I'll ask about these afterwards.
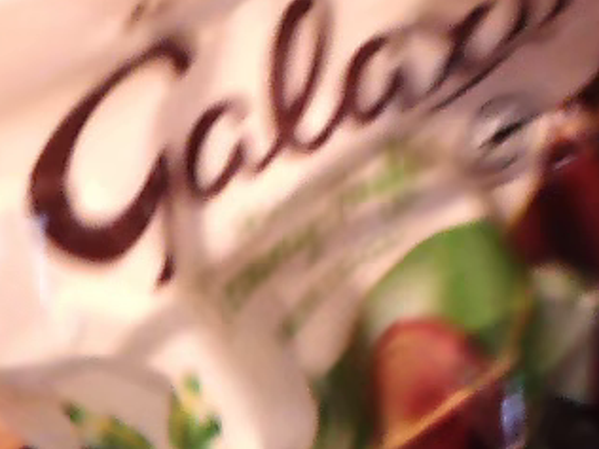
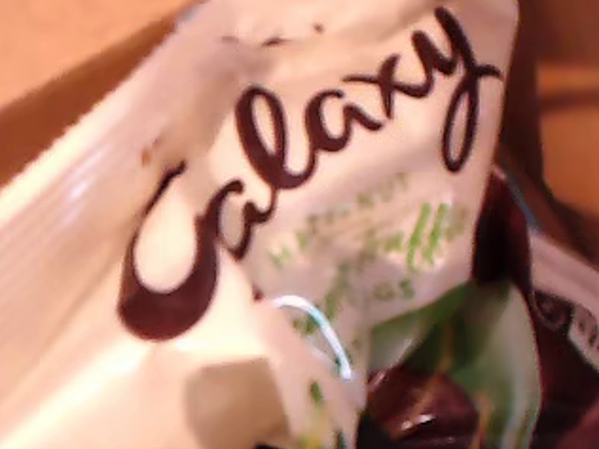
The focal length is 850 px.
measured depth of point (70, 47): 10.1 cm.
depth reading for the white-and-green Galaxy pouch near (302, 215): 10.4 cm.
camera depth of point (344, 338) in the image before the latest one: 11.1 cm.
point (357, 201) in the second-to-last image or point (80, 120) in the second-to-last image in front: Point (80, 120) in the second-to-last image.
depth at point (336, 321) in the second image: 10.6 cm.
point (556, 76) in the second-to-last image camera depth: 12.0 cm.
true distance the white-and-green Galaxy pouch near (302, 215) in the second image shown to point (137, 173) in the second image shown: 2.0 cm.
